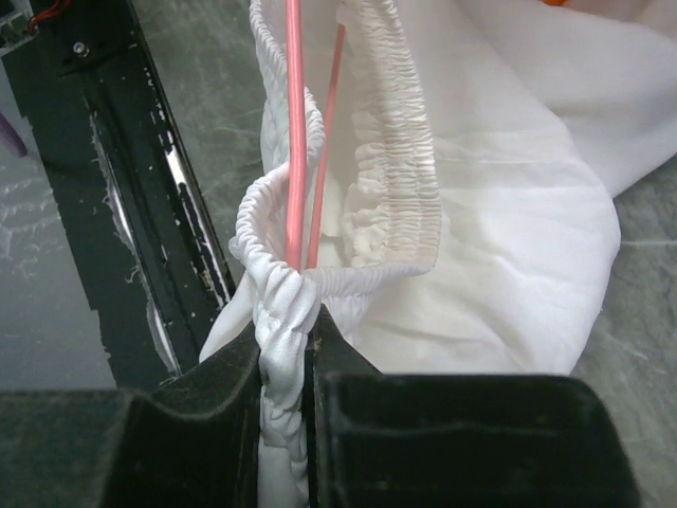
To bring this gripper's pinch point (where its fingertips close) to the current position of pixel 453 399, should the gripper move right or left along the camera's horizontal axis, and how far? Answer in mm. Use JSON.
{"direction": "right", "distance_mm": 22}

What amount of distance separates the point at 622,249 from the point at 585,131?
0.098 metres

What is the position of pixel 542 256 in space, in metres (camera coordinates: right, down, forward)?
(0.123, 0.002, 0.285)

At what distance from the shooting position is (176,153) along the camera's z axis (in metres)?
0.385

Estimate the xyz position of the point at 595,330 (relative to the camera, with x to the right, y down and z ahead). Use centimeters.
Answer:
(18.8, 5.6, 34.5)

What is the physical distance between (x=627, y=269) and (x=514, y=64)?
172 millimetres

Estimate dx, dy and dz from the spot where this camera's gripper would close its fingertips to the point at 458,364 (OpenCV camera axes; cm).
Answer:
(8.5, 4.8, 12.9)

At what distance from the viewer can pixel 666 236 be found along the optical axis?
1.137 feet

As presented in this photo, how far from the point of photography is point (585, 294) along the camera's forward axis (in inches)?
11.01

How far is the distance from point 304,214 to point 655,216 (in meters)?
0.332

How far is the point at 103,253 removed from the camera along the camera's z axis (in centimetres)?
37.7

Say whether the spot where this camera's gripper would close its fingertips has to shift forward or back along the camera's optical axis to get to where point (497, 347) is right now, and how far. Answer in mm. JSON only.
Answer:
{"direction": "forward", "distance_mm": 130}

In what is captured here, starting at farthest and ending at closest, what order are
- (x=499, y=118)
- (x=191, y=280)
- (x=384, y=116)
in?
(x=191, y=280) > (x=499, y=118) > (x=384, y=116)

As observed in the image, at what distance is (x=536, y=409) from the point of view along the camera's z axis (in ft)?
0.110

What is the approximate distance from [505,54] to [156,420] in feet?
1.125

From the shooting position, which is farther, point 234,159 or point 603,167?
point 234,159

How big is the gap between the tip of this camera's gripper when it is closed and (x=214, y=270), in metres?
0.242

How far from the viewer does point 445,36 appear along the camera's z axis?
32.5 centimetres

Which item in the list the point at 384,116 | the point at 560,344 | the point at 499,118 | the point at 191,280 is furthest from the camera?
the point at 191,280

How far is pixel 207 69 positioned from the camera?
0.389 metres

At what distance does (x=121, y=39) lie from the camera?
393 mm

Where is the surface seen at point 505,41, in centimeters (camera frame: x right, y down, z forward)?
(11.2, -14.3, 31.4)

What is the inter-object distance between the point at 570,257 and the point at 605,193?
0.148 feet

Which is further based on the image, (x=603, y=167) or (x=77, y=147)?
(x=77, y=147)

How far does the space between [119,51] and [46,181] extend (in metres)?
0.132

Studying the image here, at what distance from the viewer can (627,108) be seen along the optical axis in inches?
11.69

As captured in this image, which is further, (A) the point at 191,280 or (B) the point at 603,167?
(A) the point at 191,280
